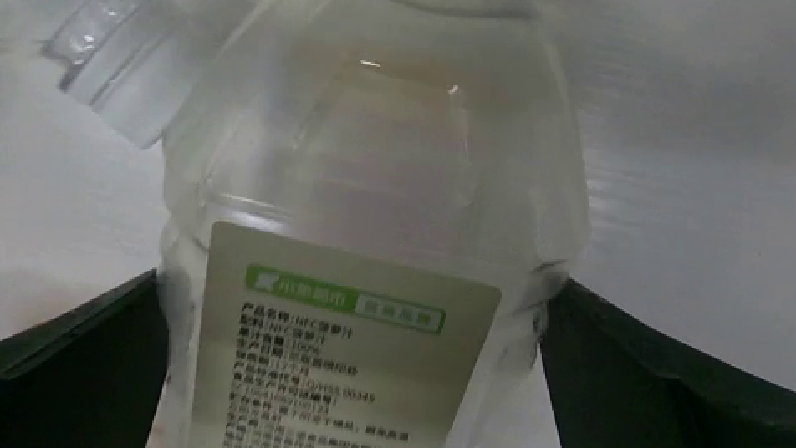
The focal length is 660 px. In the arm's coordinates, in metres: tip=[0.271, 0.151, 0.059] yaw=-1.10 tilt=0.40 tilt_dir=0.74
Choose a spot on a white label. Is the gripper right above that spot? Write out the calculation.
White label: at (338, 356)
Going straight down, the gripper lands at: (355, 285)
Gap right in the picture ≈ 0.002 m
Gap up in the picture ≈ 0.007 m (as if seen from straight overhead; perspective puts the point's pixel below the landing spot)
Picture right, in the arm's axes = (cos(yaw), sin(yaw)) = (cos(-1.10), sin(-1.10)) = (0.454, -0.891)
Picture up, in the arm's axes = (-sin(yaw), cos(yaw)) = (0.891, 0.454)
Move = gap right * picture right + gap up * picture up = 0.002 * (0.454, -0.891) + 0.007 * (0.891, 0.454) = (0.007, 0.001) m
Target = tip + move = (0.271, 0.151) + (0.007, 0.001) = (0.278, 0.152) m
Distance to move = sqrt(0.007^2 + 0.001^2) = 0.007 m
Lined up (within 0.02 m)? 0.007 < 0.02, so yes
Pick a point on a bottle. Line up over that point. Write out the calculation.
Bottle: at (378, 131)
Going straight down, the gripper lands at: (355, 285)
Gap right in the picture ≈ 0.008 m
Gap up in the picture ≈ 0.045 m
Picture right, in the arm's axes = (cos(yaw), sin(yaw)) = (cos(-1.10), sin(-1.10)) = (0.454, -0.891)
Picture up, in the arm's axes = (-sin(yaw), cos(yaw)) = (0.891, 0.454)
Move = gap right * picture right + gap up * picture up = 0.008 * (0.454, -0.891) + 0.045 * (0.891, 0.454) = (0.044, 0.013) m
Target = tip + move = (0.271, 0.151) + (0.044, 0.013) = (0.315, 0.164) m
Distance to move = sqrt(0.044^2 + 0.013^2) = 0.046 m
Lined up to begin with (within 0.02 m)? 0.046 >= 0.02, so no
